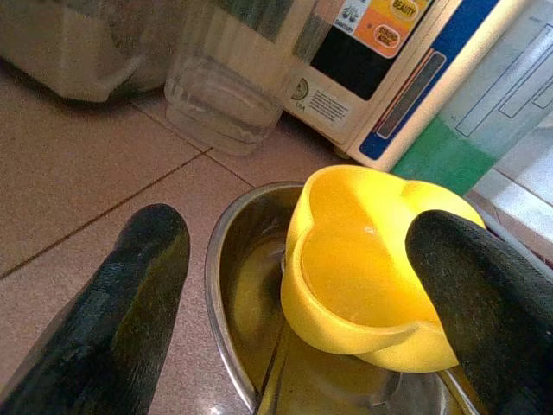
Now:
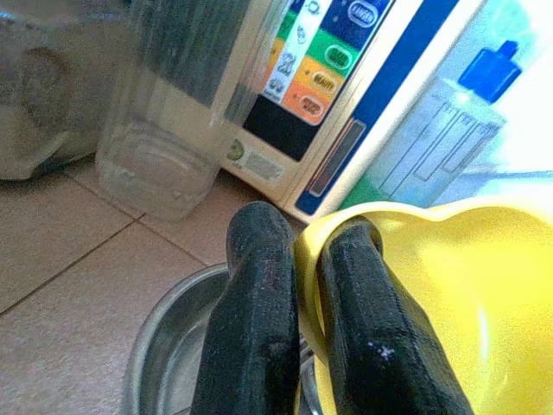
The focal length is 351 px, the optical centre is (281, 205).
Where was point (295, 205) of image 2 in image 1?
[360, 148]
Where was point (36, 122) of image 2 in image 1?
[115, 40]
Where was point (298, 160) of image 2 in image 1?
[367, 98]
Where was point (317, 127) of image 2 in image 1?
[392, 60]
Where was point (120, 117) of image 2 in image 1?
[190, 46]
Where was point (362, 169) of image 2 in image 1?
[438, 107]
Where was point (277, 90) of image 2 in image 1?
[351, 19]
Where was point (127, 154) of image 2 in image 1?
[195, 86]
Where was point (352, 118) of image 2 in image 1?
[433, 48]
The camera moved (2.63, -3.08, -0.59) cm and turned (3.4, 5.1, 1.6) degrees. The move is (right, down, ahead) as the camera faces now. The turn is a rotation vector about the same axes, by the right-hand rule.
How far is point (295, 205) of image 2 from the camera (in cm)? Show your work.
In image 1: (360, 148)
Lens distortion: small
Corrected for the turn = (360, 148) rotated by (-3.4, -5.1, -1.6) degrees = (326, 168)
Parallax in y = 168 - 205 = -37 px
Pixels from centre = 168 - 205 = -37 px
Depth = (focal length * move down - pixels from centre * move ahead) / parallax = (351 * (-3.08) - (-37) * (-0.59)) / (-37) = (-1081.08 - 21.83) / (-37) = -1102.91 / (-37) = 29.8 cm
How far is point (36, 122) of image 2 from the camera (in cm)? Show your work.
In image 1: (115, 40)
Lens distortion: small
Corrected for the turn = (115, 40) rotated by (-3.4, -5.1, -1.6) degrees = (76, 63)
Parallax in y = 63 - 122 = -59 px
Pixels from centre = 63 - 205 = -142 px
Depth = (focal length * move down - pixels from centre * move ahead) / parallax = (351 * (-3.08) - (-142) * (-0.59)) / (-59) = (-1081.08 - 83.78) / (-59) = -1164.86 / (-59) = 19.7 cm
